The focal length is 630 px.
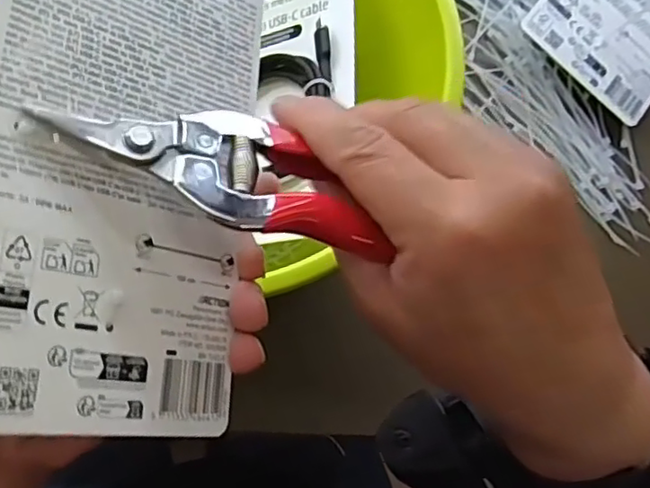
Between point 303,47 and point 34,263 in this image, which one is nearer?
point 34,263

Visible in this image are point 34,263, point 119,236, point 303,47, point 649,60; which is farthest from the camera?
point 649,60

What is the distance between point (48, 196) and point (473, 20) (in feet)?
1.228

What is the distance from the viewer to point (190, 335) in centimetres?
20.6

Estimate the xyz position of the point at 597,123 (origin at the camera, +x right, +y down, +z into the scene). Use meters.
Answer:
(0.176, -0.082, 0.457)

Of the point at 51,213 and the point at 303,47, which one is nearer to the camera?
the point at 51,213

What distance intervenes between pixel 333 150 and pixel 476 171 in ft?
0.138

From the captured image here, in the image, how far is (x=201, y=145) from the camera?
193 millimetres

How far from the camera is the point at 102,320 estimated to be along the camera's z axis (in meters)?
0.181

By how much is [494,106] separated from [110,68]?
31.8 centimetres

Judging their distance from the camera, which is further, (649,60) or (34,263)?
(649,60)

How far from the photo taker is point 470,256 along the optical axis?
185mm

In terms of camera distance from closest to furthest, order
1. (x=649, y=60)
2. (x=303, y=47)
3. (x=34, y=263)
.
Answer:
(x=34, y=263), (x=303, y=47), (x=649, y=60)

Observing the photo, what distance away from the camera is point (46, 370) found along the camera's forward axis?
16.7 cm

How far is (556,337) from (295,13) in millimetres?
259

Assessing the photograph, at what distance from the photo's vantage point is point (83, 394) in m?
0.175

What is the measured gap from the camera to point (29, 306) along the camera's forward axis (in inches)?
6.47

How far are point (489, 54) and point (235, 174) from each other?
314 millimetres

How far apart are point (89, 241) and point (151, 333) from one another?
1.42 inches

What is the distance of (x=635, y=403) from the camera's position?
0.734 feet

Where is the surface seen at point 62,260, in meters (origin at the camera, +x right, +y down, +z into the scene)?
(-0.077, 0.005, 0.173)

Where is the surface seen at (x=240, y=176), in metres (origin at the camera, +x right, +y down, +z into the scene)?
(-0.028, -0.022, 0.196)

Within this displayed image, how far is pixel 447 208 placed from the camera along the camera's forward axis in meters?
0.184
